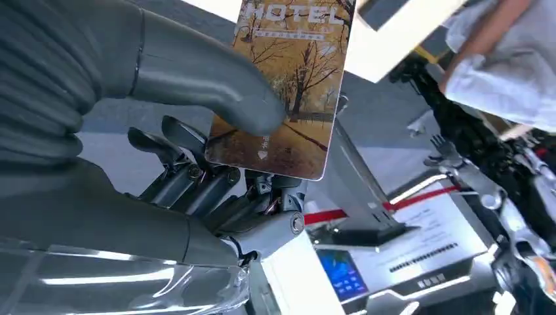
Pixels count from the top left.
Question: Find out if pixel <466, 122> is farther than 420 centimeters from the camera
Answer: No.

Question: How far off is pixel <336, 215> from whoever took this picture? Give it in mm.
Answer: Around 1328 millimeters.

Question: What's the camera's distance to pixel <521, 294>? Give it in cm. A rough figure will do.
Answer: Around 374 centimeters.

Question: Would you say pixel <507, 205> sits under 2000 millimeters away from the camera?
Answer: Yes.

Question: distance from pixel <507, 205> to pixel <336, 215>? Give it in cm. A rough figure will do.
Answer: Around 94 centimeters.

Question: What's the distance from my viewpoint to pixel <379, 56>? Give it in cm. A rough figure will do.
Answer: Around 50 centimeters.

